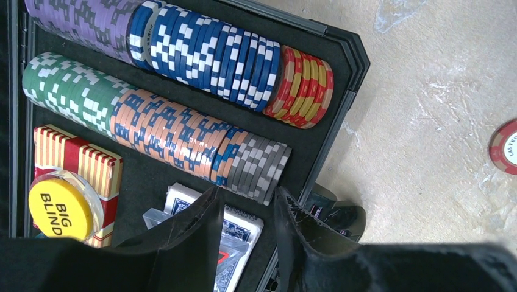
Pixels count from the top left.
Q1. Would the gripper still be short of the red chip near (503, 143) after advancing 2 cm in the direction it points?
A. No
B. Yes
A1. B. Yes

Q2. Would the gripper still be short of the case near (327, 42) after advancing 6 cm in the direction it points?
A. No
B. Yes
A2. A. No

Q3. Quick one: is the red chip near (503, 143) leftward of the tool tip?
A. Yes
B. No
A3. B. No

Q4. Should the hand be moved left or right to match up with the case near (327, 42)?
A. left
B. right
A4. B. right

